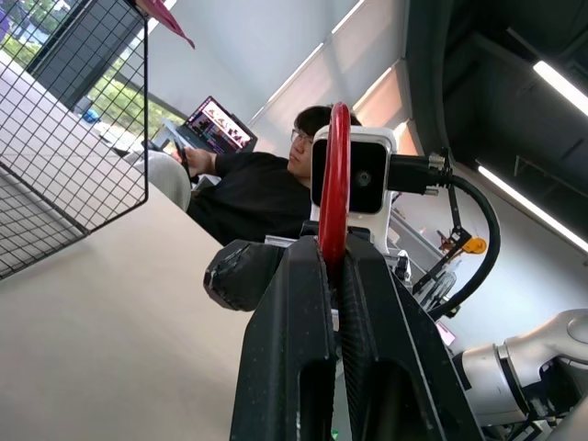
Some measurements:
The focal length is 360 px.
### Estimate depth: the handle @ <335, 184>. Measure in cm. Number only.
8.6

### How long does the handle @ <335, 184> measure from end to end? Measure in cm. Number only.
4.5

